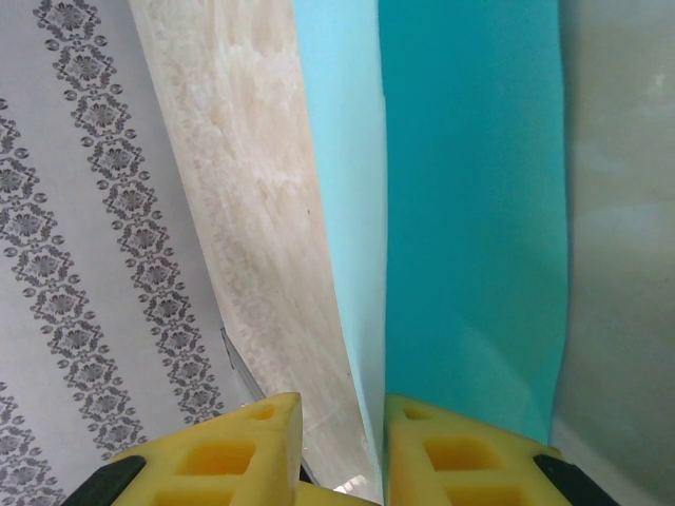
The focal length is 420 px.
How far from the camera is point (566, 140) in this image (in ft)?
0.231

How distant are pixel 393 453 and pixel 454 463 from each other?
11 millimetres

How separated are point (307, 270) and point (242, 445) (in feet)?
0.470

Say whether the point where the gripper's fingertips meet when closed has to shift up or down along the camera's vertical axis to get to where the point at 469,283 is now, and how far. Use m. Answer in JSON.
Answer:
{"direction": "up", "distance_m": 0.029}

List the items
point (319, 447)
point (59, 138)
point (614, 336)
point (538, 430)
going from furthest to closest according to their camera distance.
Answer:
point (59, 138) > point (319, 447) > point (538, 430) > point (614, 336)

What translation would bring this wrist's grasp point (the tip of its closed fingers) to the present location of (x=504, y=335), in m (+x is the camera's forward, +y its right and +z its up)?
(0.004, 0.039, 0.017)

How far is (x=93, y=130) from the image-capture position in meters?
0.545

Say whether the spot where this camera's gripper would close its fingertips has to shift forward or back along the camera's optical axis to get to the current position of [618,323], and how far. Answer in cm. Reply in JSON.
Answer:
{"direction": "back", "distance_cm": 2.1}

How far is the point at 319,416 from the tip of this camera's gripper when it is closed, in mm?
208

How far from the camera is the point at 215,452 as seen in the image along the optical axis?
0.071 meters

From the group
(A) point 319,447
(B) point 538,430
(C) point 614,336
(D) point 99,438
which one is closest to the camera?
(C) point 614,336

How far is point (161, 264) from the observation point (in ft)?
2.049

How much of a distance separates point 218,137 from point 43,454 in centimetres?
60.2

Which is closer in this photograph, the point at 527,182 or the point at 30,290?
the point at 527,182

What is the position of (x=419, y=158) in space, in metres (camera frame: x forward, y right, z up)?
(0.101, 0.020, 0.024)

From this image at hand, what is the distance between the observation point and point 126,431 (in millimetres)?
659

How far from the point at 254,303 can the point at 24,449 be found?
0.499 m

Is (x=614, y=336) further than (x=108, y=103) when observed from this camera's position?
No

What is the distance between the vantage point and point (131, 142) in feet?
1.865

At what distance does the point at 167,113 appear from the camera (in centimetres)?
47.6

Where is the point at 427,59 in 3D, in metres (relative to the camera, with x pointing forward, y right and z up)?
(0.090, 0.020, 0.043)

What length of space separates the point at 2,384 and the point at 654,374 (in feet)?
2.382

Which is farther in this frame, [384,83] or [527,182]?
[384,83]

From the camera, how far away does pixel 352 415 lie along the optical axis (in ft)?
0.717

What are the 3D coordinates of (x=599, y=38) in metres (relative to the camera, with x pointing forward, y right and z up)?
(0.061, 0.039, 0.033)

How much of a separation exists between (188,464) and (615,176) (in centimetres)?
8.2

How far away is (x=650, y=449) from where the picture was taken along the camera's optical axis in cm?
7.4
